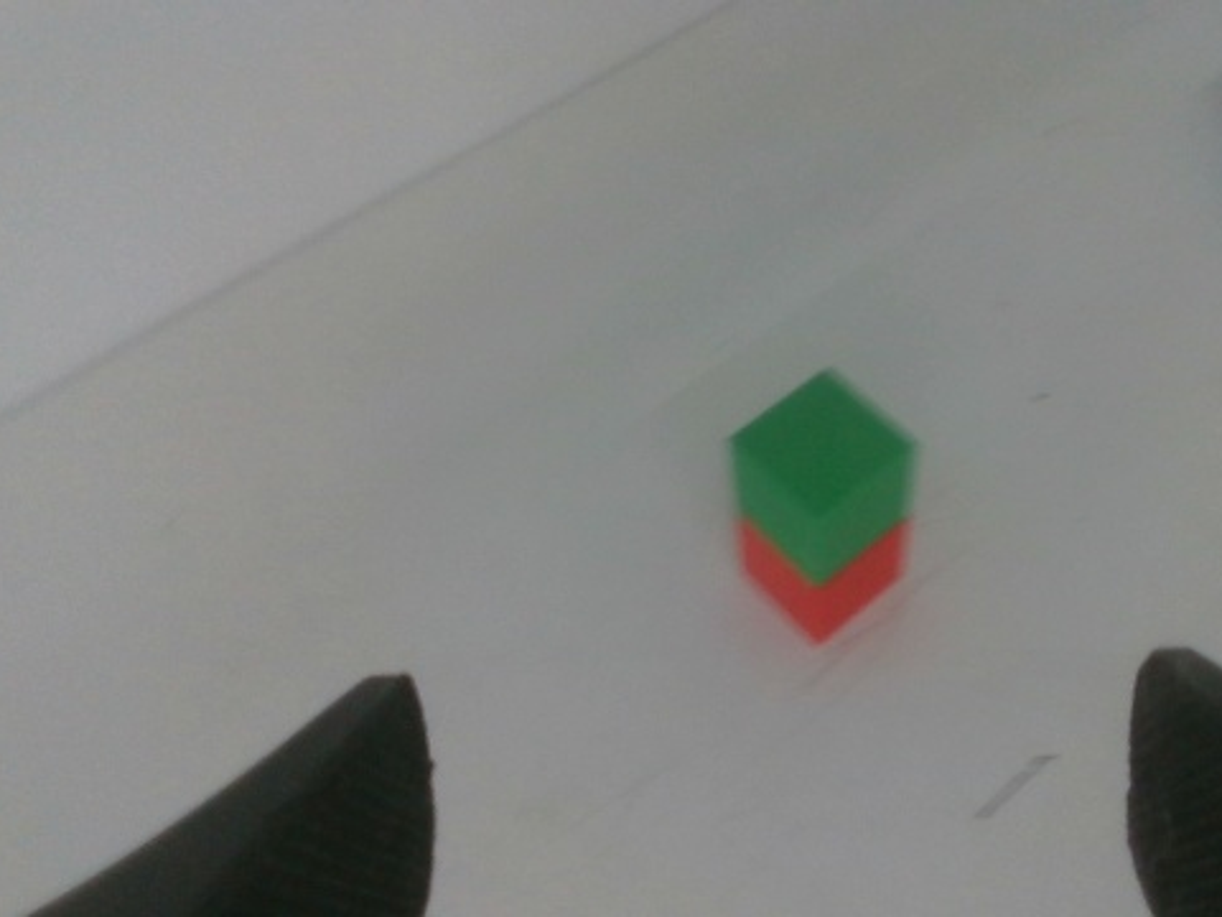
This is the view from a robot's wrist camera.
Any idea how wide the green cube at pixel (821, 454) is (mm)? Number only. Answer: 68
